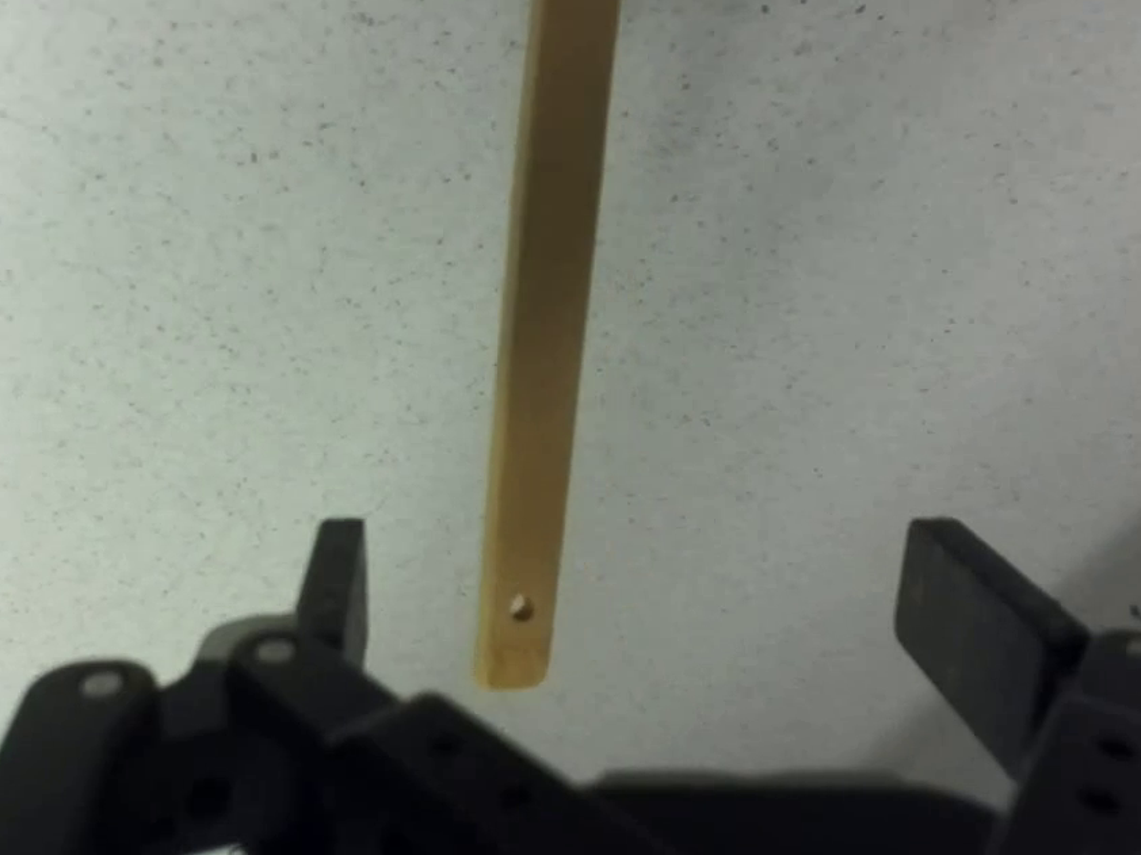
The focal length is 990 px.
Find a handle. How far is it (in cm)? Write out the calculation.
Pixel: (549, 328)
Edges: (502, 306), (587, 315)
Span in pixels = √((587 - 502)² + (315 - 306)²) = 85 px
Actual span ≈ 1.4 cm
Distance from the camera = focal length × actual span / span in pixels = 990 × 1.4 / 85 = 16.3 cm
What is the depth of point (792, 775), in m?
0.579
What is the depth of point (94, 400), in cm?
33.4
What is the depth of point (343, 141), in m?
0.288
